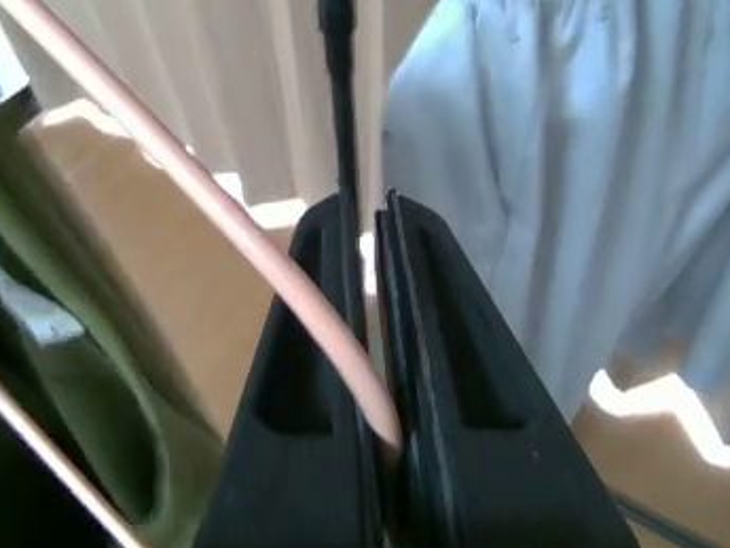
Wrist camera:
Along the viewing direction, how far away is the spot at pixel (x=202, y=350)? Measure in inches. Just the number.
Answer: 50.1
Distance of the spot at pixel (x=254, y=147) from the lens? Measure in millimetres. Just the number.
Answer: 1209
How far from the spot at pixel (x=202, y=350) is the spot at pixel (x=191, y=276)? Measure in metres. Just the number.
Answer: 0.168
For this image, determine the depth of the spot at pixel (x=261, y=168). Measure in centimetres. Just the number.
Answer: 125.9
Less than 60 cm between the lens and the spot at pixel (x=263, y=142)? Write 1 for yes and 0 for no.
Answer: 0
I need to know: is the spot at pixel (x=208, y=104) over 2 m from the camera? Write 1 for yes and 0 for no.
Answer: 0
